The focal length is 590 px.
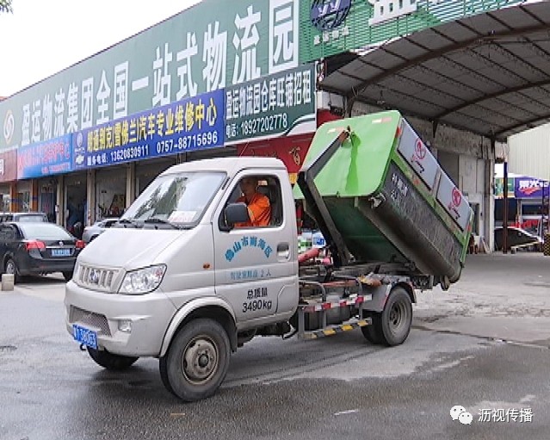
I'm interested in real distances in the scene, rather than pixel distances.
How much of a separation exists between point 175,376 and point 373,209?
327 cm

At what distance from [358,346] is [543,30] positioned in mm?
11335

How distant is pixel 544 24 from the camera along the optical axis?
48.4ft

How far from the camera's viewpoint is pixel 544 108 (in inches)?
939

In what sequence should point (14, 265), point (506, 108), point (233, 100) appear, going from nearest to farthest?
point (14, 265) < point (233, 100) < point (506, 108)

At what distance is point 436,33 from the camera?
15141mm

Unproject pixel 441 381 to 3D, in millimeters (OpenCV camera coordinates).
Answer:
(1672, 1628, 5939)

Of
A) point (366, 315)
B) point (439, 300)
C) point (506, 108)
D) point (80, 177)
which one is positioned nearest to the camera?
point (366, 315)

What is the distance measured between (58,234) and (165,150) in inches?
325

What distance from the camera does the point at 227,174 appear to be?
576cm

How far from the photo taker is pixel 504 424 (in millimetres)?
4744

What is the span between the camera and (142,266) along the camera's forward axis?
4969 mm

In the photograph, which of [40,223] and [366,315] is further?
[40,223]

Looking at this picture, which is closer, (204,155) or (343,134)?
(343,134)

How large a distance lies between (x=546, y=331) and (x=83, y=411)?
6.58 metres

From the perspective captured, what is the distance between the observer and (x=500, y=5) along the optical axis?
13.4 metres

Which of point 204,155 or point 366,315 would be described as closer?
point 366,315

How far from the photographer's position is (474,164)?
90.2ft

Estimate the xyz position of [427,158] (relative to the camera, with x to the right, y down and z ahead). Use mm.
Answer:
(1986, -797, 7698)

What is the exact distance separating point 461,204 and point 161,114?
15.8 metres

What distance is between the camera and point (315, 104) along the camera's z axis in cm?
1677

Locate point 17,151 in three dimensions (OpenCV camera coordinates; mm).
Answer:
(-15049, -4027, 34545)

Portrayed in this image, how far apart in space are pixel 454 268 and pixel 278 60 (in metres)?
11.9
